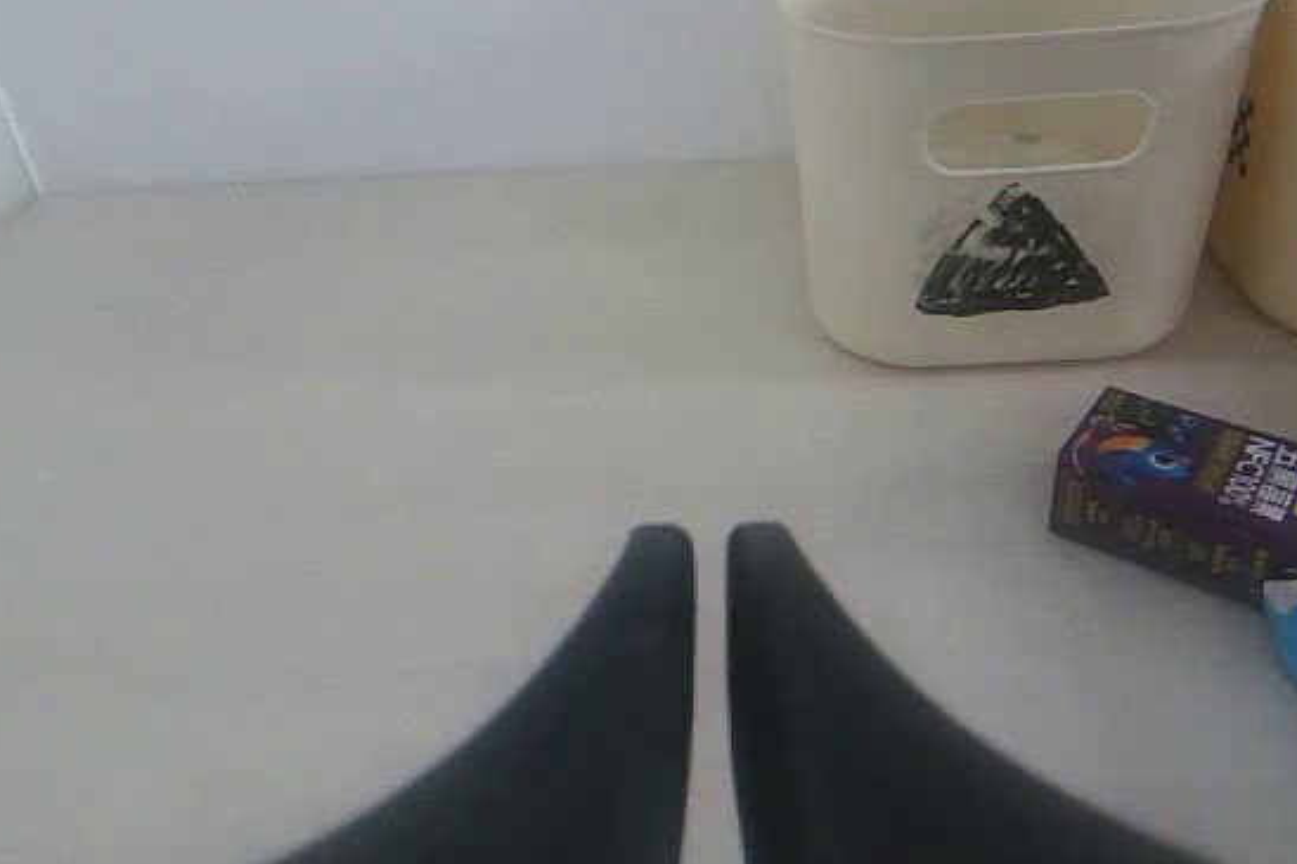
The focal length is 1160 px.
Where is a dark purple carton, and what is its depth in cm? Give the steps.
Position in the image: (1227, 507)
Endpoints: (1187, 580), (1234, 423)
Span in the image = √((1234 − 1187)² + (580 − 423)²) = 164 px
True span ≈ 5.5 cm
Depth = focal length × true span ÷ span in the image = 1160 × 5.5 ÷ 164 = 38.9 cm
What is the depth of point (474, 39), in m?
0.669
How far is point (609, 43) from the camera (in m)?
0.667
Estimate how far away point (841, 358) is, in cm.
50.3
